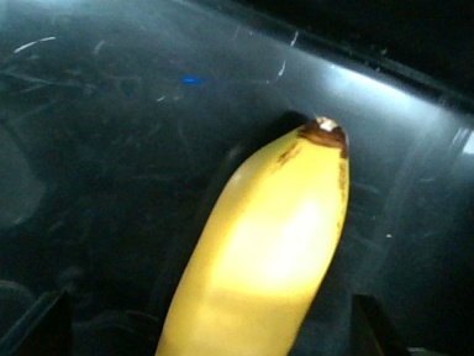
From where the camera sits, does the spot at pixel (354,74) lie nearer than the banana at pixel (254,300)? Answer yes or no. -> no
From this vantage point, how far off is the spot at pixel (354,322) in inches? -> about 5.9 inches
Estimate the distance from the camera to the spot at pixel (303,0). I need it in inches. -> about 4.7 inches
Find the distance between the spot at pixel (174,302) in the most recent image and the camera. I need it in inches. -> about 5.5 inches
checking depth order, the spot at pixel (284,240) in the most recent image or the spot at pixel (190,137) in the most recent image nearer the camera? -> the spot at pixel (284,240) in the most recent image
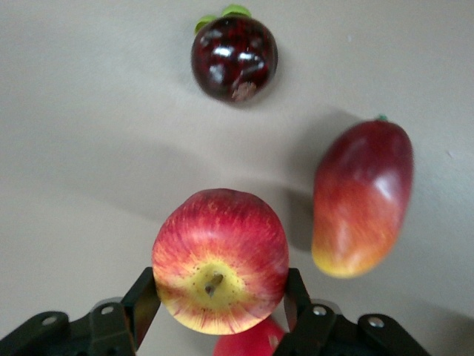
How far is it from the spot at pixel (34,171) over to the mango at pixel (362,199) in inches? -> about 11.2 inches
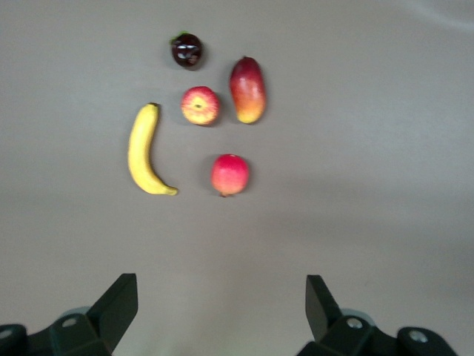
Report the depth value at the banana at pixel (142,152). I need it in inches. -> about 22.8 inches
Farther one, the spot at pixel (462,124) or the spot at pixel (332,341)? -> the spot at pixel (462,124)
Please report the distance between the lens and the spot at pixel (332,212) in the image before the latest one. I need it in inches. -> about 7.9 inches
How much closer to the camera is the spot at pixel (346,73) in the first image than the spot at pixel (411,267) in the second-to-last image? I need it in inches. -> 4.1 inches
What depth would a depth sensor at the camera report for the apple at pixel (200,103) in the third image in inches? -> about 21.0 inches
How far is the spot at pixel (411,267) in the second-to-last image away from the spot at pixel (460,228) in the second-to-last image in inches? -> about 2.0 inches
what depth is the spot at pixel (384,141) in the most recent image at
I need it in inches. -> about 23.8 inches
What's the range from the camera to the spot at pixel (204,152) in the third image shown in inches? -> about 24.0 inches
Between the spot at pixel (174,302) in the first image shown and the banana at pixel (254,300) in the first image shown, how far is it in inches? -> about 1.1 inches
